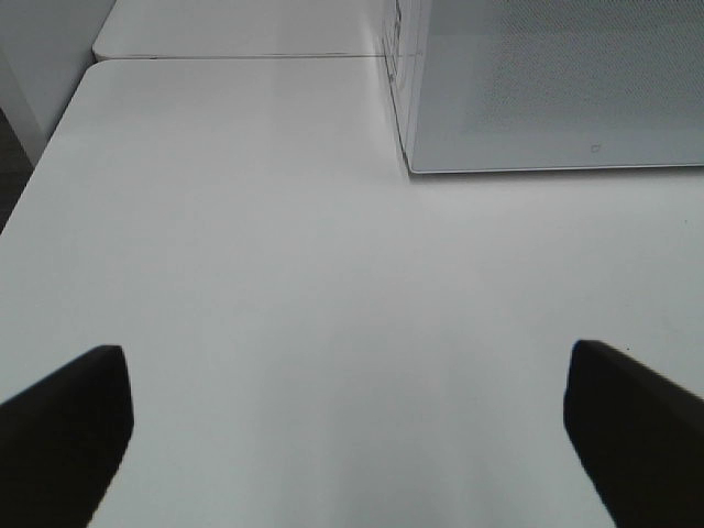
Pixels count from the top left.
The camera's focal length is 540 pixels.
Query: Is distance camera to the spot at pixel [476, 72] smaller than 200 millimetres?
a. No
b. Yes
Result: a
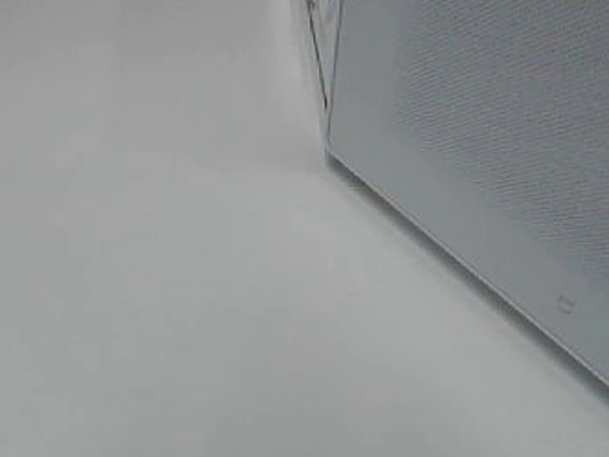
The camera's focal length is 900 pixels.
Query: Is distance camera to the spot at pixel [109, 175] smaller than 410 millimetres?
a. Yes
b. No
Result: b
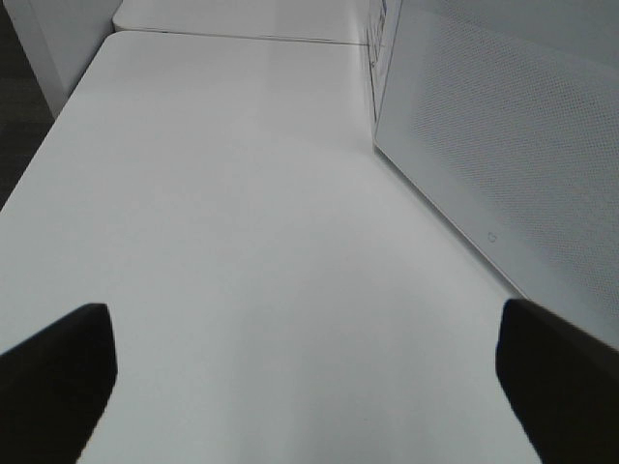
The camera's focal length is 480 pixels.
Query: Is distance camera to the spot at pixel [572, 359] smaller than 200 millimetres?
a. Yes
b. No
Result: a
